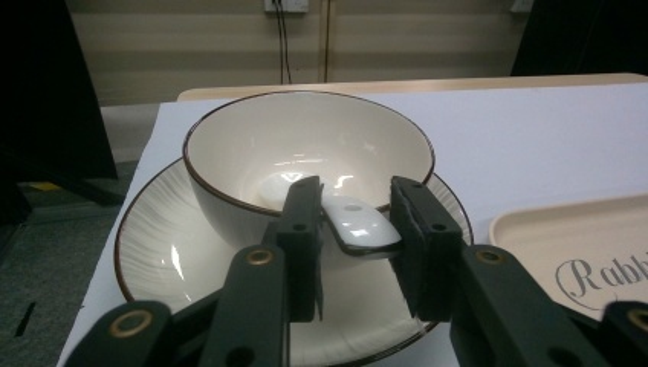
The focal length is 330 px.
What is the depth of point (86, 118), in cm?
100.0
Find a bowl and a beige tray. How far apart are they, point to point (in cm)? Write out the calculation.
Bowl: pixel (298, 133), depth ≈ 20.2 cm
Beige tray: pixel (576, 242), depth ≈ 20.8 cm
Offset in the image plane ≈ 18.8 cm
Depth offset = 20.8 - 20.2 = 0.6 cm
Distance = √(offset in the image plane² + depth offset²) = √(18.8² + 0.6²) = 18.8 cm
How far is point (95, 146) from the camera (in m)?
1.059
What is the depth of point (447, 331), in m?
0.158
